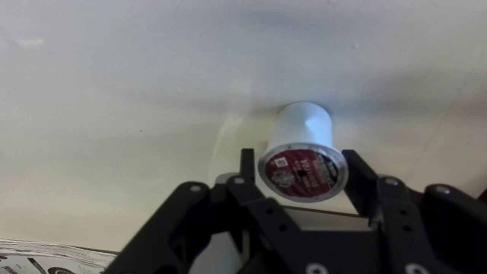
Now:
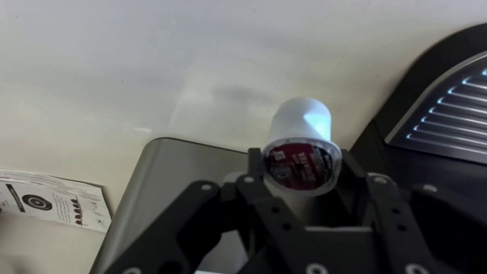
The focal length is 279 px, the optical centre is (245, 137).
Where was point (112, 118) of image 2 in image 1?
[134, 178]
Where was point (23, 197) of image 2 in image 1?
[49, 270]
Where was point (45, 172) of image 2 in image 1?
[68, 243]
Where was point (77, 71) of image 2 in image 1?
[82, 125]
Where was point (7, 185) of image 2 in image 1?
[28, 258]
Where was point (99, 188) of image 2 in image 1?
hidden
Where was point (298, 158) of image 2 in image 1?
moved
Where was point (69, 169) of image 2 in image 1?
[93, 238]
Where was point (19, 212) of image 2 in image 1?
out of view
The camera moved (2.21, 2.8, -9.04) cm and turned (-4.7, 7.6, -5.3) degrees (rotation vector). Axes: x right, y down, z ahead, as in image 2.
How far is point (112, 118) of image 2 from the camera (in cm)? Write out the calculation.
Match in image 1: (134, 178)
Lens distortion: small
Corrected for the turn = (134, 178) rotated by (4.7, -7.6, 5.3) degrees = (87, 144)
Shift in y = 144 − 118 = 26 px
Pixels from centre = 144 − 137 = 7 px
Depth = (focal length × move down − pixels from centre × move ahead) / shift = (279 × 2.8 − 7 × (-9.04)) / 26 = (781.2 − (-63.28)) / 26 = 844.48 / 26 = 32.5 cm
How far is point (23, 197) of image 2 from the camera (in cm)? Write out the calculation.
Match in image 1: (49, 270)
Lens distortion: small
Corrected for the turn = (49, 270) rotated by (4.7, -7.6, 5.3) degrees = (-16, 235)
Shift in x = -16 − 23 = -39 px
Pixels from centre = -16 − 245 = -261 px
Depth = (focal length × move right − pixels from centre × move ahead) / shift = (279 × 2.21 − (-261) × (-9.04)) / (-39) = (616.59 − 2359.44) / (-39) = -1742.85 / (-39) = 44.7 cm
